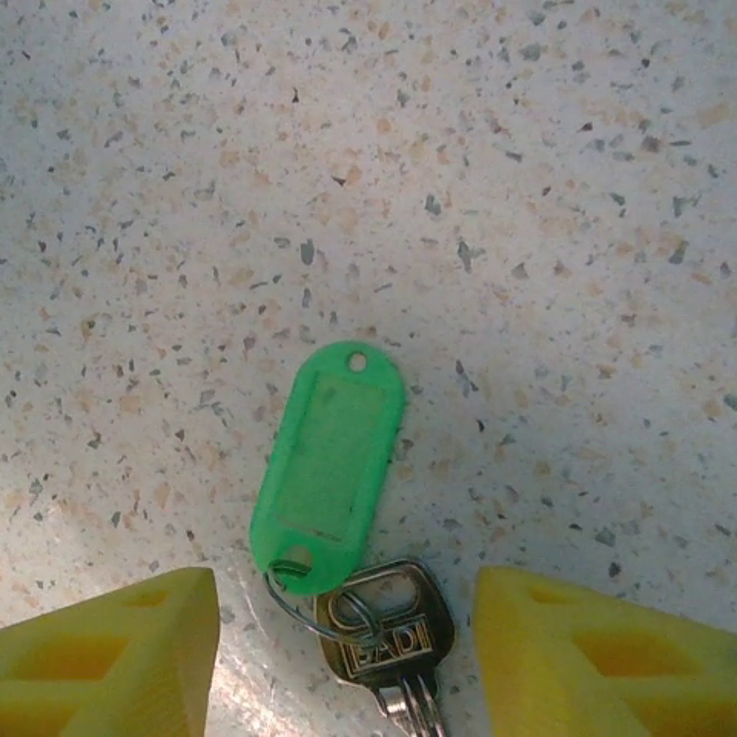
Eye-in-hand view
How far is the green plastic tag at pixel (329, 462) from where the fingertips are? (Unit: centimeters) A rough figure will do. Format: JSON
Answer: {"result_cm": 3}
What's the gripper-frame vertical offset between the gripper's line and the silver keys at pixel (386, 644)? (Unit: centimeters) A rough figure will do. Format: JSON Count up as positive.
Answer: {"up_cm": -2}
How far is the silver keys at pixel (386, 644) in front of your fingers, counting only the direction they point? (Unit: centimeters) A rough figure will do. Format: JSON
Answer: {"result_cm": 1}
